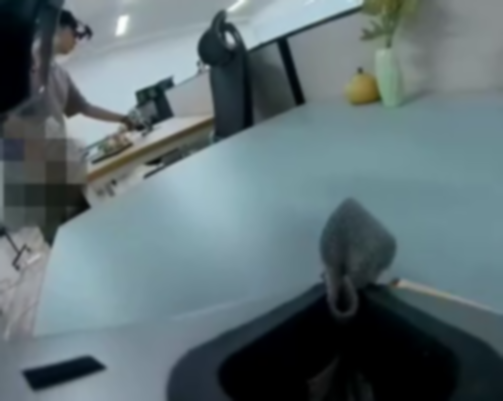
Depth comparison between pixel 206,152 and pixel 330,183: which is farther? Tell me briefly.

Pixel 206,152.

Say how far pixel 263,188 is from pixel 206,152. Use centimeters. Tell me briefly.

35.2 cm or so.

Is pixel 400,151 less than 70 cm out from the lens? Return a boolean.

True

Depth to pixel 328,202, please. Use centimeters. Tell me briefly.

The camera is 28.2 cm from pixel 328,202.

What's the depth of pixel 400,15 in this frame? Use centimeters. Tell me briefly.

It's roughly 37.2 cm from the lens.

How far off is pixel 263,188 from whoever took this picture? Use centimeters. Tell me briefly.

The depth is 38.0 cm.

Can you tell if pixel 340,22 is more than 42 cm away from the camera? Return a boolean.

True

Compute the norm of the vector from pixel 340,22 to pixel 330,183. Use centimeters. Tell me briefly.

It comes to 56.0 cm.

